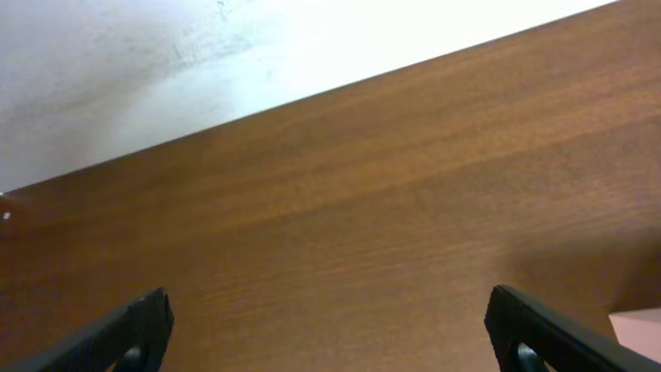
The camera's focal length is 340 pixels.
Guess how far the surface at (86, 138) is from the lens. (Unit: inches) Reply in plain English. Looking through the camera, the surface at (86, 138) is about 17.6 in away.
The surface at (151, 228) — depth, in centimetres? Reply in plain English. The camera sees the surface at (151, 228) at a depth of 45.3 cm.
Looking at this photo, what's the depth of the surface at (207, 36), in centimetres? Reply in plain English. Measured from the camera, the surface at (207, 36) is 33.1 cm away.
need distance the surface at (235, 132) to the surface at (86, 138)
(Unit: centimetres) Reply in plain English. A straight line from the surface at (235, 132) to the surface at (86, 138) would be 20.0 cm long.
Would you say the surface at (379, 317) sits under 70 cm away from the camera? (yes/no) Yes.
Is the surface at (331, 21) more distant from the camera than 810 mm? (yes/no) No.
